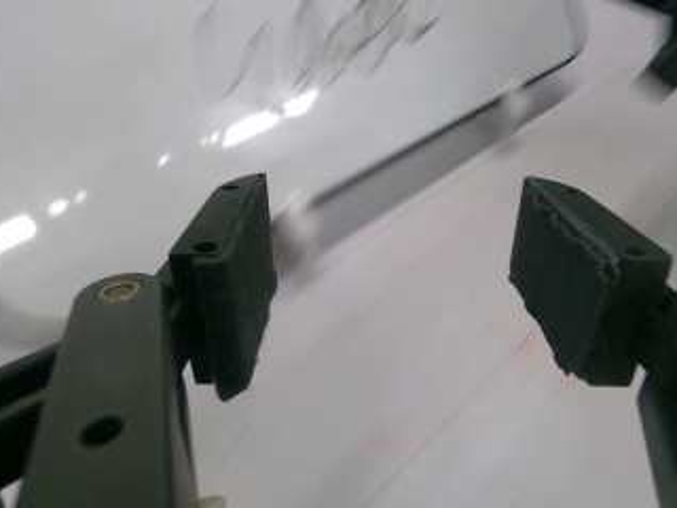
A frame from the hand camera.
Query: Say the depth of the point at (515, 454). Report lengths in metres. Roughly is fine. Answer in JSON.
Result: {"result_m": 0.18}
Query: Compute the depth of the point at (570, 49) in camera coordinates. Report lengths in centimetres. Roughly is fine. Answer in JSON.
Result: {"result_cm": 32}
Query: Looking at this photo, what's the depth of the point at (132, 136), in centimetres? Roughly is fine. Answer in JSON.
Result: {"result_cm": 18}
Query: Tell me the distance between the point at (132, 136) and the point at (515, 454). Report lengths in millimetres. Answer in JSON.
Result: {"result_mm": 196}
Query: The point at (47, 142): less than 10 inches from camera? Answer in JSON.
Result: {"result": true}
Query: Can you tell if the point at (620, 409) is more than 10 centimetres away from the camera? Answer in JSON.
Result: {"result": true}
